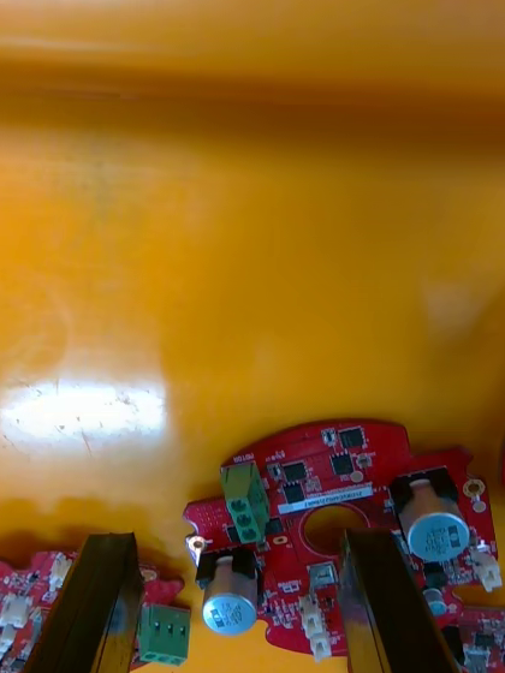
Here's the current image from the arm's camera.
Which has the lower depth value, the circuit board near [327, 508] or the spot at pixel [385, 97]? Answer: the spot at pixel [385, 97]
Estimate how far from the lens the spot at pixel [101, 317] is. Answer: about 11.7 cm
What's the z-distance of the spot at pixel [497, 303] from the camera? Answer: about 11.5 cm
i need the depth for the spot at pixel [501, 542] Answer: about 15.8 cm
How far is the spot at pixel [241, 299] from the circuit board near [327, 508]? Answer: about 7.3 cm
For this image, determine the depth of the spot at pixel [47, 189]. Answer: about 10.1 cm
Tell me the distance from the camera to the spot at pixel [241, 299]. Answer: about 11.5 cm
